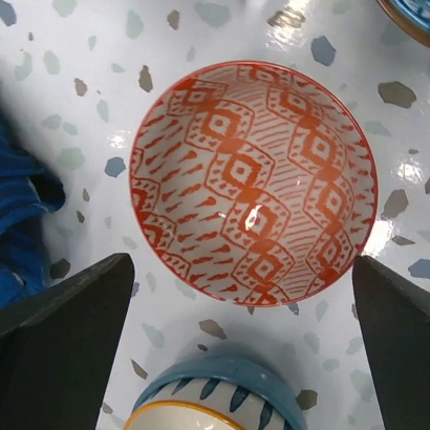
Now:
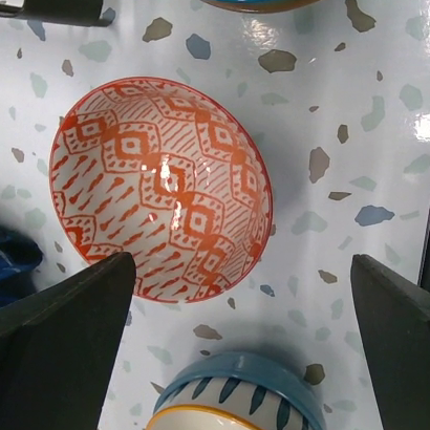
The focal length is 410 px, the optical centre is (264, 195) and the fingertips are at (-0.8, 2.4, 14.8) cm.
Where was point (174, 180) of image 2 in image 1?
[246, 172]
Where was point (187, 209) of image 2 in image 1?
[248, 205]
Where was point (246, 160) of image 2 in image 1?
[337, 181]
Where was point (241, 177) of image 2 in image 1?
[321, 194]
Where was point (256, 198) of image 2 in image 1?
[335, 221]
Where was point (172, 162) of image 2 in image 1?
[252, 153]
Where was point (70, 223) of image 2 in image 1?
[138, 185]
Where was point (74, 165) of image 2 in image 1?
[165, 126]
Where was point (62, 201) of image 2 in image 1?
[139, 160]
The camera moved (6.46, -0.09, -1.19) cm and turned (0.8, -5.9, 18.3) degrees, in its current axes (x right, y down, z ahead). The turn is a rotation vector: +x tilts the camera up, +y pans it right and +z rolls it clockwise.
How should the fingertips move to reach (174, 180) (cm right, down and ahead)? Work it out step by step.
Match in image 1: (246, 172)
Lens distortion: small
Without the rotation = (246, 172) rotated by (-0.8, 5.9, -18.3) degrees = (282, 178)
Parallax in x = 282 - 174 = 108 px
Pixels from centre = 282 - 264 = 18 px
Depth = (focal length * move right - pixels from centre * move ahead) / parallax = (410 * 6.46 - 18 * (-1.19)) / 108 = (2648.6 - (-21.42)) / 108 = 2670.02 / 108 = 24.7 cm
Right of the camera = (x - centre x) * depth / focal length = (174 - 264) * 24.7 / 410 = -5.4 cm
Down from the camera = (y - centre y) * depth / focal length = (180 - 195) * 24.7 / 410 = -0.9 cm
From the fingertips = (right, down, depth) - fingertips = (-5.4, -0.9, 24.7) - (-0.8, 2.4, 14.8) = (-4.6, -3.3, 9.9) cm
Between the fingers? no
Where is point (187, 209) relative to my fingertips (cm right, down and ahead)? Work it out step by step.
Match in image 1: (248, 205)
Lens distortion: small
Without the rotation = (248, 205) rotated by (-0.8, 5.9, -18.3) degrees = (294, 208)
Parallax in x = 294 - 187 = 107 px
Pixels from centre = 294 - 264 = 30 px
Depth = (focal length * move right - pixels from centre * move ahead) / parallax = (410 * 6.46 - 30 * (-1.19)) / 107 = (2648.6 - (-35.7)) / 107 = 2684.3 / 107 = 25.1 cm
Right of the camera = (x - centre x) * depth / focal length = (187 - 264) * 25.1 / 410 = -4.7 cm
Down from the camera = (y - centre y) * depth / focal length = (209 - 195) * 25.1 / 410 = 0.9 cm
From the fingertips = (right, down, depth) - fingertips = (-4.7, 0.9, 25.1) - (-0.8, 2.4, 14.8) = (-3.9, -1.5, 10.3) cm
Between the fingers? no
